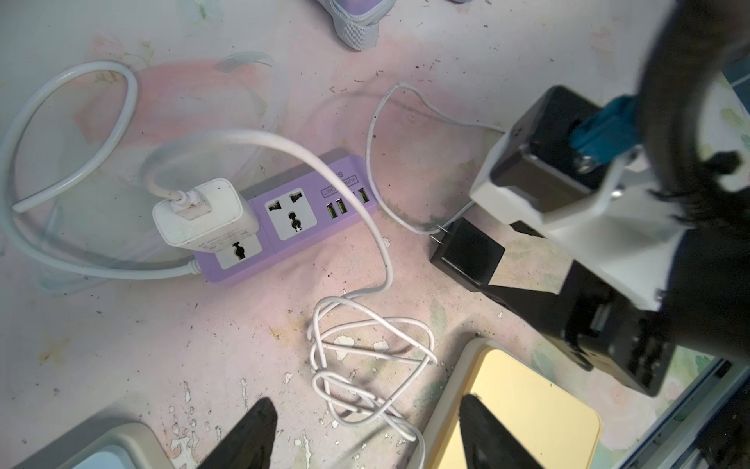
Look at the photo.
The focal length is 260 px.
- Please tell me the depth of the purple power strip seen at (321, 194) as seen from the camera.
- 223 mm.
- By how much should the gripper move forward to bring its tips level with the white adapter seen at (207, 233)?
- 80 mm.
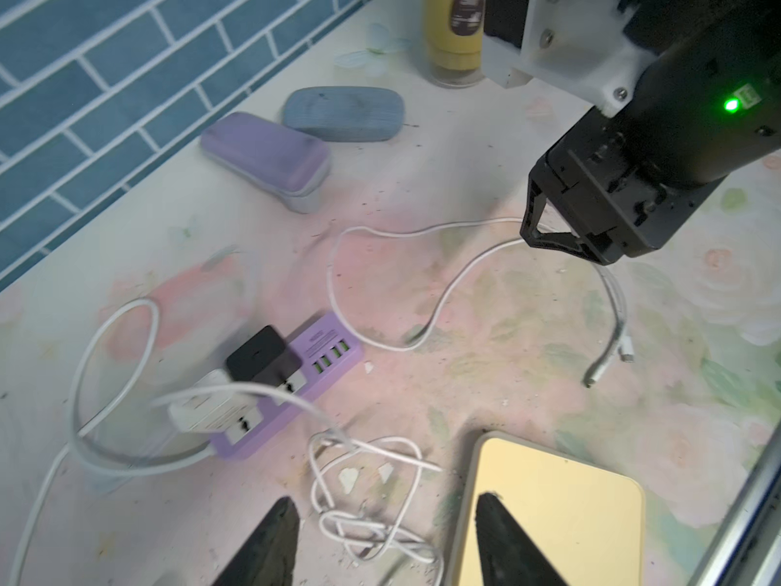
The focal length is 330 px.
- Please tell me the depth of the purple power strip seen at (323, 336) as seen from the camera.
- 316 mm.
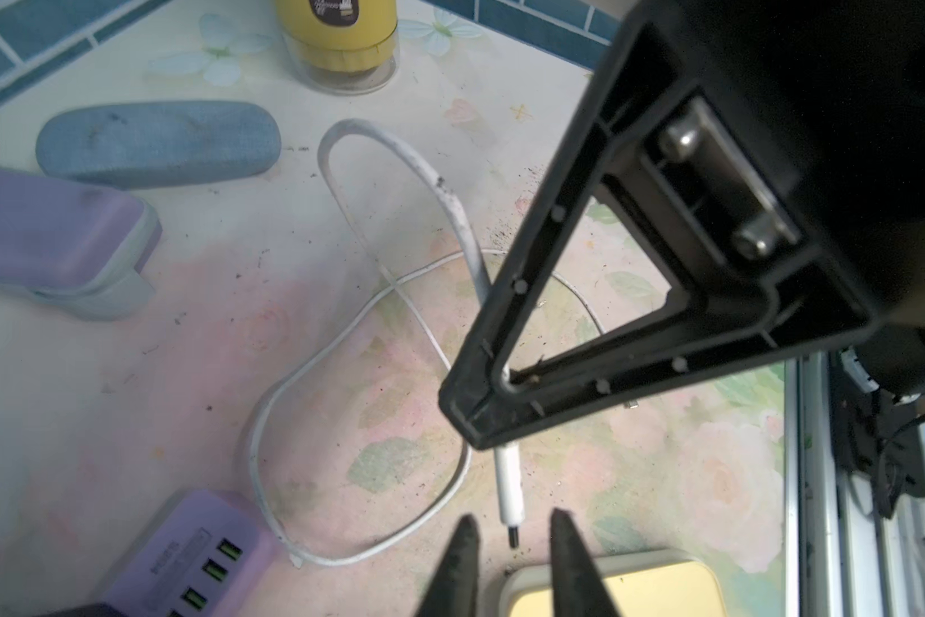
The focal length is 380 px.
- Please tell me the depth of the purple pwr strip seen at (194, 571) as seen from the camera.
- 186 mm.
